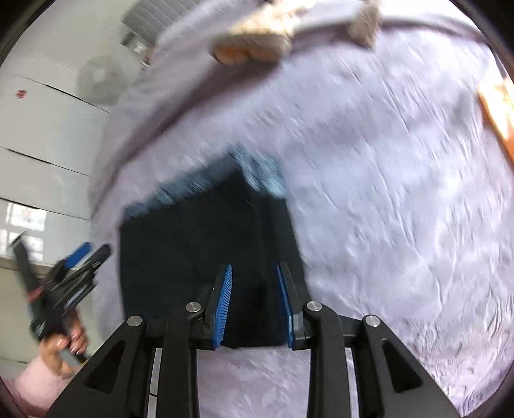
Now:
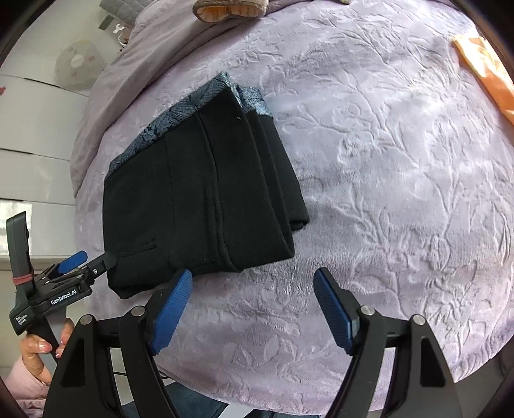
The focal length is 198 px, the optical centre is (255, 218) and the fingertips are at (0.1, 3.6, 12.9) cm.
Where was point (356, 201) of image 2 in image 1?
[357, 293]
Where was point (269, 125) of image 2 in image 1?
[281, 210]
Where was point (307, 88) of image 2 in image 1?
[326, 161]
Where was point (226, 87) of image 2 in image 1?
[240, 171]
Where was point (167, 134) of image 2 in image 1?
[182, 203]
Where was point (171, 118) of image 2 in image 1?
[187, 187]
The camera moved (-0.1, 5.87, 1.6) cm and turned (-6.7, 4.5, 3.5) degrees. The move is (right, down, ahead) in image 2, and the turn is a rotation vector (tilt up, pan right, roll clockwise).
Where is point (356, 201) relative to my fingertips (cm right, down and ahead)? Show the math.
Same point in image 1: (357, 293)
Lens distortion: too large to triangulate
Estimated depth ≈ 15.5 cm
Right of the camera ≈ 8.8 cm
Down from the camera ≈ -1.4 cm
From the fingertips = (right, down, depth) - fingertips = (8.8, -1.4, 15.5) - (0.1, 3.6, 12.9) = (8.7, -5.0, 2.6) cm
Between the fingers? no
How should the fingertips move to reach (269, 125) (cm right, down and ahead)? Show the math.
Same point in image 1: (281, 210)
Lens distortion: too large to triangulate
Estimated depth ≈ 17.9 cm
Right of the camera ≈ 1.4 cm
Down from the camera ≈ -9.1 cm
From the fingertips = (right, down, depth) - fingertips = (1.4, -9.1, 17.9) - (0.1, 3.6, 12.9) = (1.3, -12.7, 5.0) cm
Between the fingers? no
